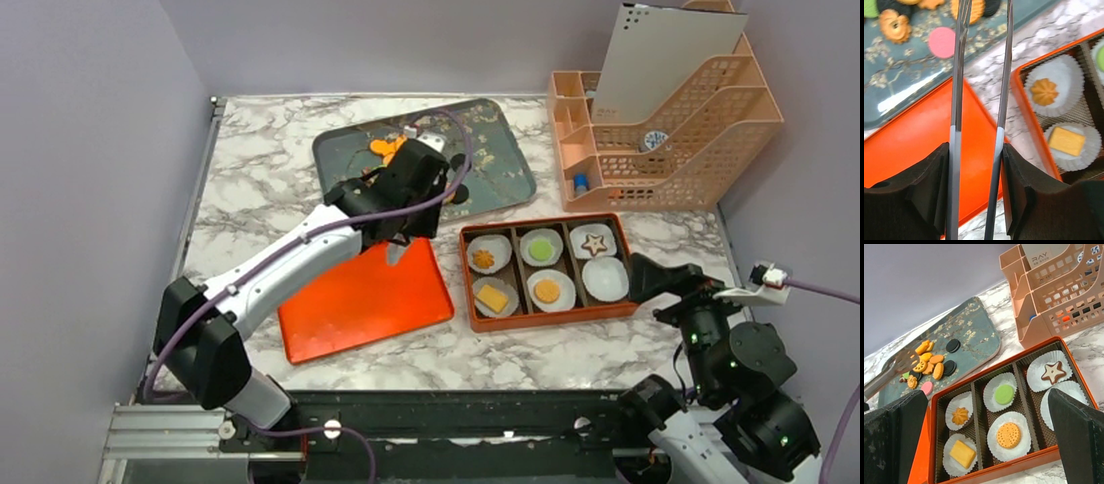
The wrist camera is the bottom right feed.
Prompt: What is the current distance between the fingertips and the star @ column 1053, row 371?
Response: 303 mm

